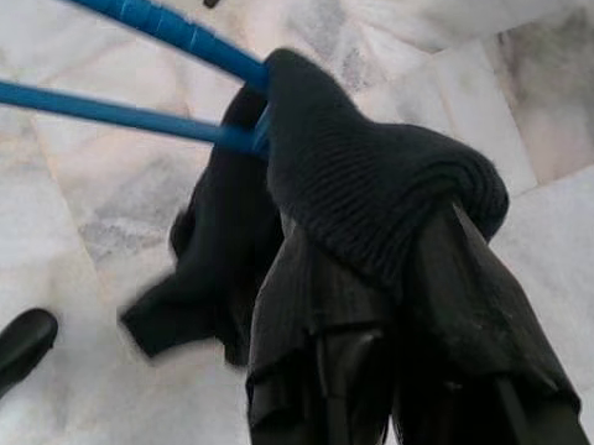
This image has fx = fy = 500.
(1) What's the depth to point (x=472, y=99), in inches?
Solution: Roughly 36.3 in from the viewpoint.
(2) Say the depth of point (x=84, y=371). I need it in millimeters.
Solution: It's about 742 mm away.
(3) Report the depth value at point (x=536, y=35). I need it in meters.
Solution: The depth is 0.974 m.
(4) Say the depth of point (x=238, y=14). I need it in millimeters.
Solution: Depth: 934 mm.
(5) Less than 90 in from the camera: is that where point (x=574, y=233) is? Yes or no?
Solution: yes
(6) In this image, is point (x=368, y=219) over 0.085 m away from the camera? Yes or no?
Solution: no
